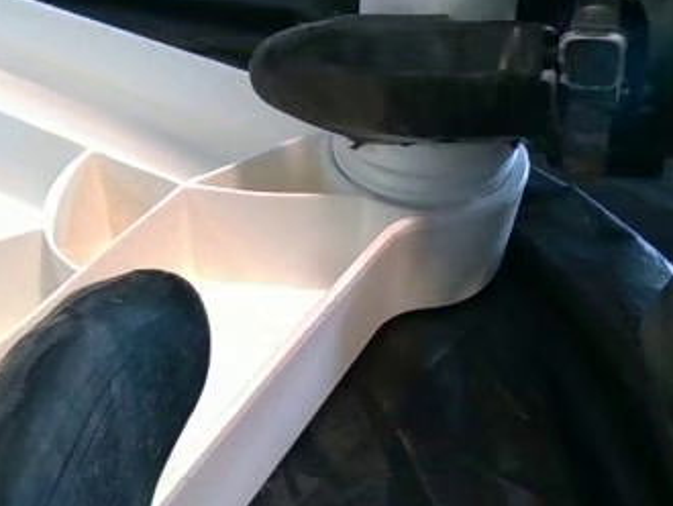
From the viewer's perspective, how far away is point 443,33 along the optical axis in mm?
166

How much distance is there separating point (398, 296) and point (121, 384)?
146 mm

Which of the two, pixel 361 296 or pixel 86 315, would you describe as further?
pixel 361 296

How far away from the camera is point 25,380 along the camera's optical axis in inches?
2.76

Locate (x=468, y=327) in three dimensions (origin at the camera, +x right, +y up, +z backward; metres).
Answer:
(0.035, -0.020, -0.222)

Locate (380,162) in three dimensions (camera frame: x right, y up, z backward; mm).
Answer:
(11, 22, -198)

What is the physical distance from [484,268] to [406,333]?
0.027 metres

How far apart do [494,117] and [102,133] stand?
149mm

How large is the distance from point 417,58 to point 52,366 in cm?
11.4

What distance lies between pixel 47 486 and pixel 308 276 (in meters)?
0.150

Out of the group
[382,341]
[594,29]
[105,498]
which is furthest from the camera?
[382,341]

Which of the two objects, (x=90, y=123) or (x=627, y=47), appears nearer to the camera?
(x=627, y=47)

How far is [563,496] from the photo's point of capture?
181 millimetres

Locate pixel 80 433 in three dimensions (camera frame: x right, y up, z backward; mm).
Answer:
(-21, -15, -68)

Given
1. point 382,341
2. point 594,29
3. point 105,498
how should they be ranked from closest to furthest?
point 105,498 < point 594,29 < point 382,341

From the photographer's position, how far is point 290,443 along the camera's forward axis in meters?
0.185

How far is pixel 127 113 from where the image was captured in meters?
0.263

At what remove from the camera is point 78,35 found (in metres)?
0.259

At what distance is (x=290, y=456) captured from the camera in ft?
0.622

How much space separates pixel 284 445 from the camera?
0.181 metres

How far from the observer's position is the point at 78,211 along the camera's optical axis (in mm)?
205

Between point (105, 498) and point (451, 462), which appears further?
point (451, 462)
